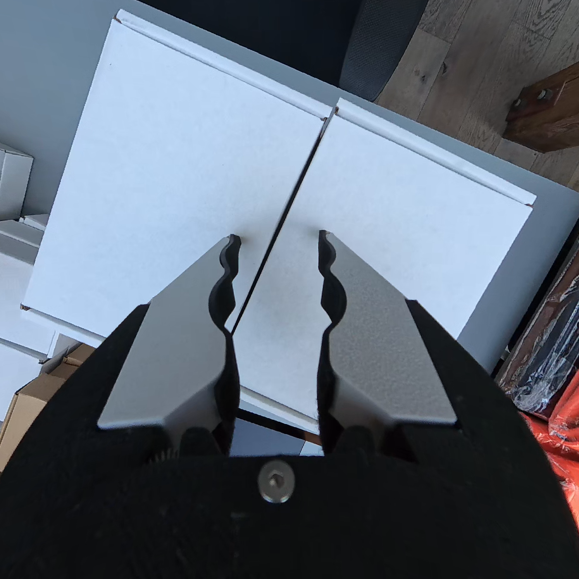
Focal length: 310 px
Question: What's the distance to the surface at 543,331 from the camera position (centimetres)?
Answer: 51.5 cm.

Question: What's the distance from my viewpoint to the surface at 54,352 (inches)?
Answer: 15.5 in.

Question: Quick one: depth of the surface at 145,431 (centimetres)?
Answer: 6.3 cm.

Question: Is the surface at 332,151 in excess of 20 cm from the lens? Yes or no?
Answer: No.

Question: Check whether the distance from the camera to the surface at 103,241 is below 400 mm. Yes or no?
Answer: Yes.

